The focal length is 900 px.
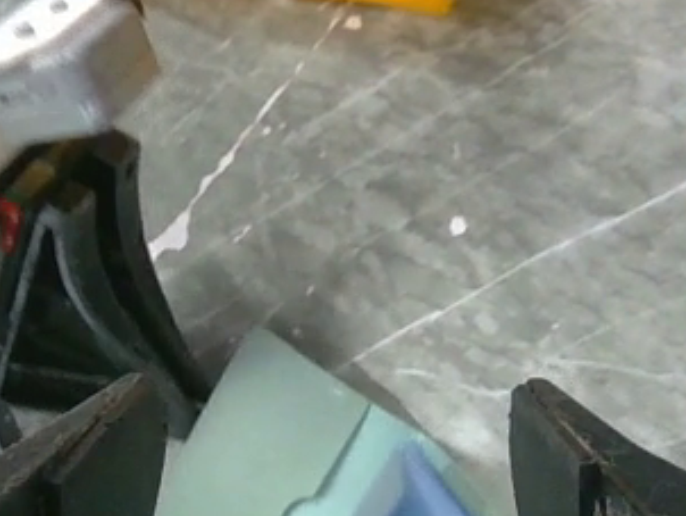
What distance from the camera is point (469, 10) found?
1.167 feet

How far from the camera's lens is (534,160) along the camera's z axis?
32.2cm

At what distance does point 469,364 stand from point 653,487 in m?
0.221

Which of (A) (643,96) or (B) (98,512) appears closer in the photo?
(B) (98,512)

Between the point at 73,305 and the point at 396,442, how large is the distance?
12.2 cm

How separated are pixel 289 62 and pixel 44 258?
158 millimetres

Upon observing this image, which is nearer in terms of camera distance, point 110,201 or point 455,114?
point 110,201

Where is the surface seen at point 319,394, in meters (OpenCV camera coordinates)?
(-0.009, 0.051, 0.330)

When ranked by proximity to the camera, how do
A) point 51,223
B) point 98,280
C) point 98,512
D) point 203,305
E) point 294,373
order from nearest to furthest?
point 98,512, point 51,223, point 98,280, point 294,373, point 203,305

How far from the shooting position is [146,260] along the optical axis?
1.131 ft

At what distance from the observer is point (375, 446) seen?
313 mm

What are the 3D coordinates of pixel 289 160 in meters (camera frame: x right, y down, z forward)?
(-0.023, -0.042, 0.388)

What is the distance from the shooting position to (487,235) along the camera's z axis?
325 millimetres

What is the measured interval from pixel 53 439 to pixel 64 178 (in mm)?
185

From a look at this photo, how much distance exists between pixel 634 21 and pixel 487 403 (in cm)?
14.4

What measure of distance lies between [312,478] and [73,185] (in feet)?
0.432

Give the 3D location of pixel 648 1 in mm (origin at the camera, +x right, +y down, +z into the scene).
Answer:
(108, -90, 313)

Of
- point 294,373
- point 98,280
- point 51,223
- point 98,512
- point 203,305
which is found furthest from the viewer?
point 203,305

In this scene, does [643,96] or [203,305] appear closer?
[643,96]

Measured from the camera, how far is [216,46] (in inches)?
17.10

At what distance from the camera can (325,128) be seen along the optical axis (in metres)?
0.382

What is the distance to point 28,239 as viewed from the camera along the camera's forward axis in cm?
28.8

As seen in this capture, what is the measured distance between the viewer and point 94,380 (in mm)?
339
